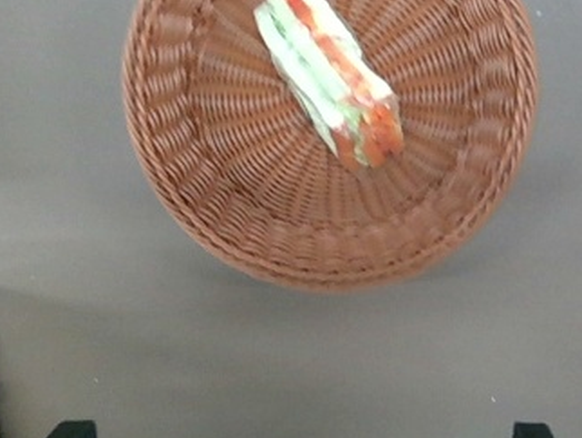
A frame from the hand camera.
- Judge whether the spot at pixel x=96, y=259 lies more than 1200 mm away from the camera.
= No
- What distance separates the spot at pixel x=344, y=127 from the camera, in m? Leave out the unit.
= 0.444
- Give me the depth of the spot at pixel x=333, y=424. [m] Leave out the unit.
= 0.626
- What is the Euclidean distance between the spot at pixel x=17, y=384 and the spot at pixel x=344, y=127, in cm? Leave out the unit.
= 39.5
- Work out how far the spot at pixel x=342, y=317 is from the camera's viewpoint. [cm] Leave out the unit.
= 59.7
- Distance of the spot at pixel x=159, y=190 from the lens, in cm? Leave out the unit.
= 52.1
